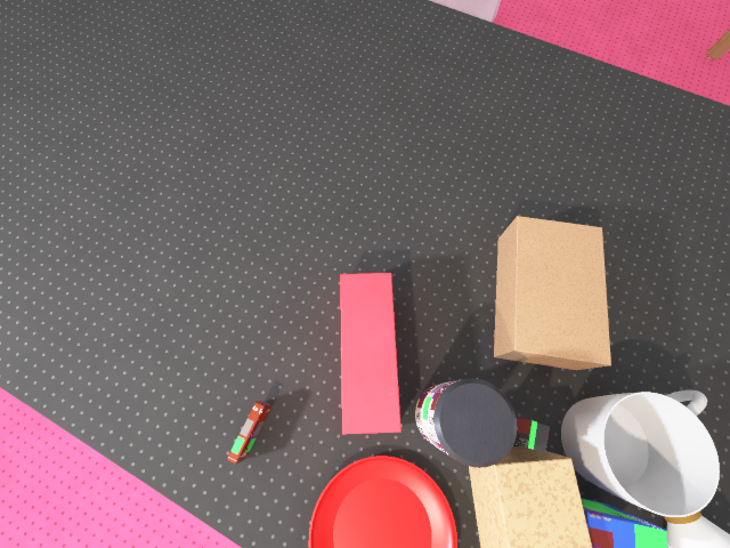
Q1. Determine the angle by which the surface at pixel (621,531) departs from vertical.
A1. Roughly 90 deg

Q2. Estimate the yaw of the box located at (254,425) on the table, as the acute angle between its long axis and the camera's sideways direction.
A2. Roughly 66 deg

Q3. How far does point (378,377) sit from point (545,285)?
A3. Roughly 7.9 inches

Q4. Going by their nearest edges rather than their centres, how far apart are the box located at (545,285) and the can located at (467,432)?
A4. Roughly 2.1 inches

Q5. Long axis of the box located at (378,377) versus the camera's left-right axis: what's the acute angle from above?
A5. Roughly 88 deg

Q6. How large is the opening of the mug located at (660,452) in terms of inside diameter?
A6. Roughly 3.8 inches

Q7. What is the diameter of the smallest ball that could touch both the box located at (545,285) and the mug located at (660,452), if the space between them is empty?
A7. Roughly 1.1 inches

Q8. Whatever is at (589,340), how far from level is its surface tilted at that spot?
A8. Roughly 0 deg

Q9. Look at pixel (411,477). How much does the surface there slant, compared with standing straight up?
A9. Roughly 68 deg

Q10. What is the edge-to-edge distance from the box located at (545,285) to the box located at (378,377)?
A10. Roughly 4.6 inches

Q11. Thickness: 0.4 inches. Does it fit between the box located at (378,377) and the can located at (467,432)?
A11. Yes

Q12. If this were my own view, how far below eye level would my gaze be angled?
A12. Roughly 71 deg

